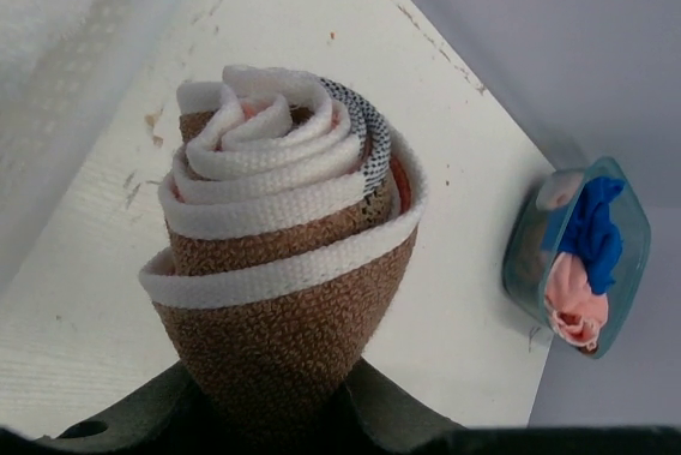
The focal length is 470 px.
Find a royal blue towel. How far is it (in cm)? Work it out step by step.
Pixel: (591, 238)
Edge pixels: (585, 269), (607, 177)
Size in the image = √((607 − 585)² + (269 − 177)²) = 95 px
Actual size ≈ 13.4 cm
Depth = focal length × actual size / size in the image = 470 × 13.4 / 95 = 66.3 cm
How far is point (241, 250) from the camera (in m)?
0.08
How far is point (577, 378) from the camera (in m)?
0.84
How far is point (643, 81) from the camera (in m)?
0.49
